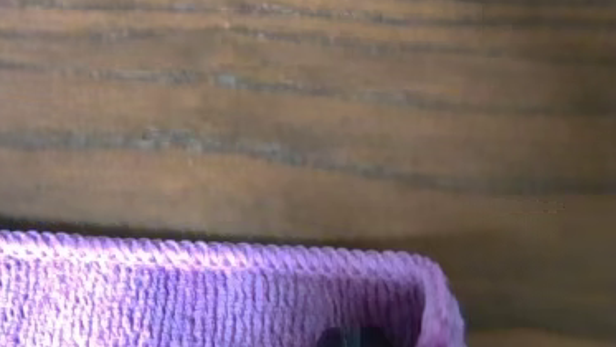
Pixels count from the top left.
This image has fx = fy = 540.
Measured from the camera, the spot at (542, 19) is 11.0cm away.
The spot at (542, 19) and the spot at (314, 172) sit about 5.8cm from each other.
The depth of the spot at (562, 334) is 9.5cm.
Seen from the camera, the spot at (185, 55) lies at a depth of 11.7cm.
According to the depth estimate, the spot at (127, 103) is 11.6cm from the camera.
